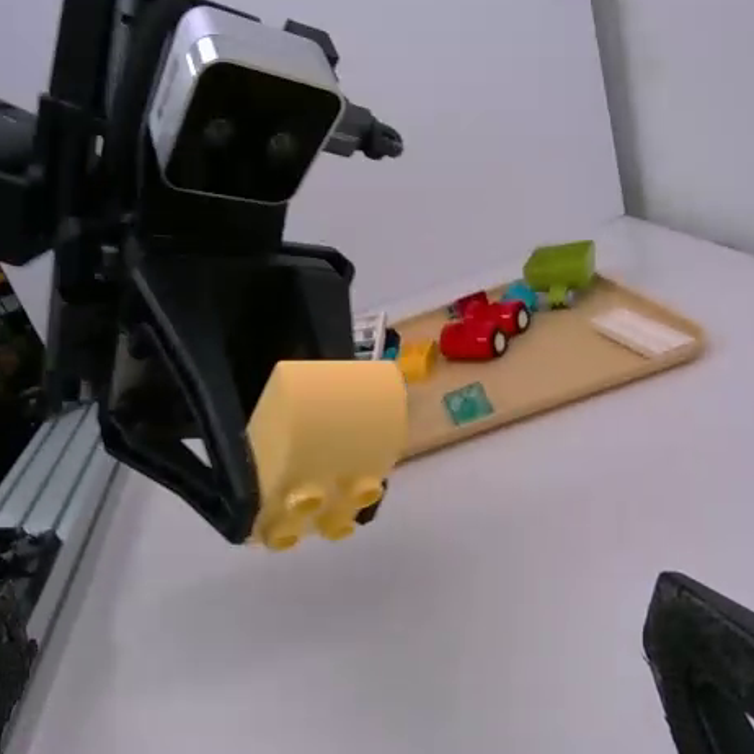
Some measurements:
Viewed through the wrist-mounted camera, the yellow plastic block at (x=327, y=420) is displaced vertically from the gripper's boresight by 0.004 m up.
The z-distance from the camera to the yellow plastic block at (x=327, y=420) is 0.139 m.
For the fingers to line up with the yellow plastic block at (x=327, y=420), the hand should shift 0.002 m left.
